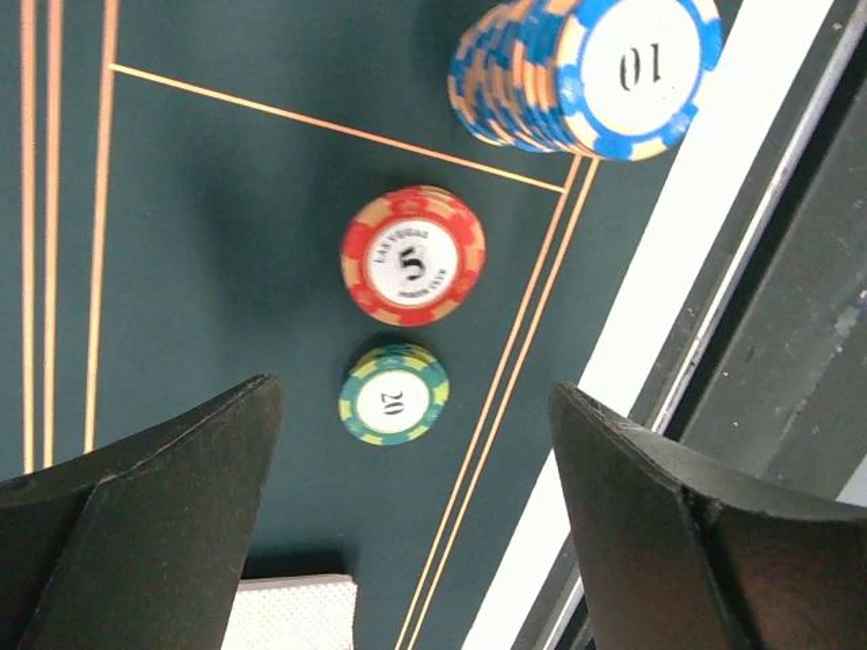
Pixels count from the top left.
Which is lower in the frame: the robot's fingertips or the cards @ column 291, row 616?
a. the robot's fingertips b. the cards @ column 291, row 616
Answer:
b.
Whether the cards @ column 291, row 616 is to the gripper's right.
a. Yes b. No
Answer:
b.
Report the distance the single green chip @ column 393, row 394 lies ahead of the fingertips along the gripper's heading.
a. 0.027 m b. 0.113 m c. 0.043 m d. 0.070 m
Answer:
a.
